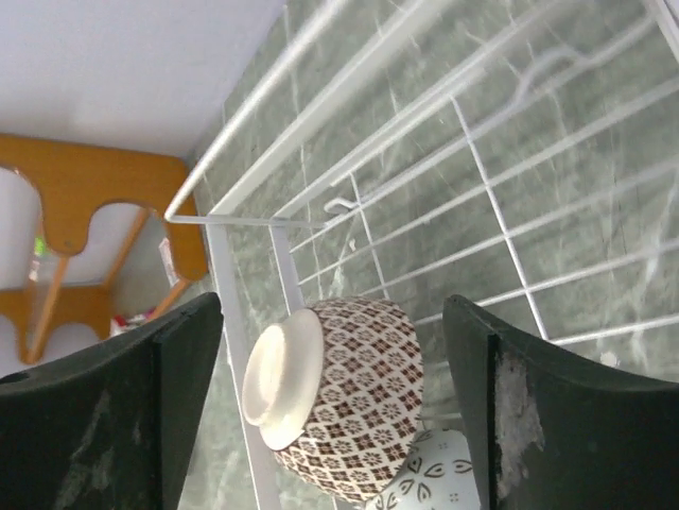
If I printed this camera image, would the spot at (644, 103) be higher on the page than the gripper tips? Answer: yes
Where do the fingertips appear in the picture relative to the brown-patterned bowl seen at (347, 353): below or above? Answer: above
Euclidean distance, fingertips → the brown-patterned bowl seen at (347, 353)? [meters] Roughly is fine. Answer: 0.06
